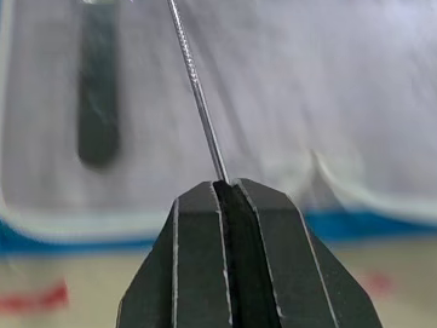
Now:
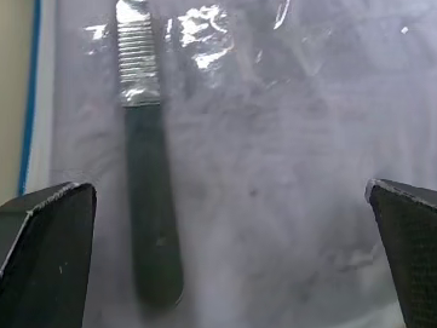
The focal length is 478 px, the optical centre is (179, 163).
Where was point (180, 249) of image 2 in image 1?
[120, 127]
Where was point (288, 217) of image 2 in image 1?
[213, 110]
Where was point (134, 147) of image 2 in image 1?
[88, 37]
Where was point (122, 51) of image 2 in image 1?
out of view
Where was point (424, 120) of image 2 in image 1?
[335, 45]
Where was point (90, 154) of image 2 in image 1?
[46, 38]
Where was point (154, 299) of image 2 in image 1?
[94, 164]
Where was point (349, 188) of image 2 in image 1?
[266, 92]
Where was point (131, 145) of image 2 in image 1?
[85, 35]
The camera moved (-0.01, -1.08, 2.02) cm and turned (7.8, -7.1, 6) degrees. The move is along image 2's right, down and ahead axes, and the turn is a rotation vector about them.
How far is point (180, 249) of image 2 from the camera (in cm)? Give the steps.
Match in image 1: (120, 127)
Lens distortion: small
With the camera's turn undone = (120, 127) rotated by (-7.8, 7.1, -6) degrees = (180, 195)
Shift in y = 195 - 249 = -54 px
Pixels from centre = 195 - 163 = 32 px
Depth = (focal length * move down - pixels from centre * move ahead) / shift = (478 * (-1.08) - 32 * 2.02) / (-54) = (-516.24 - 64.64) / (-54) = -580.88 / (-54) = 10.8 cm
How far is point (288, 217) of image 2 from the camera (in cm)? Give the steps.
Match in image 1: (213, 110)
Lens distortion: small
With the camera's turn undone = (213, 110) rotated by (-7.8, 7.1, -6) degrees = (271, 169)
Shift in y = 169 - 217 = -48 px
Pixels from centre = 169 - 163 = 6 px
Depth = (focal length * move down - pixels from centre * move ahead) / shift = (478 * (-1.08) - 6 * 2.02) / (-48) = (-516.24 - 12.12) / (-48) = -528.36 / (-48) = 11.0 cm
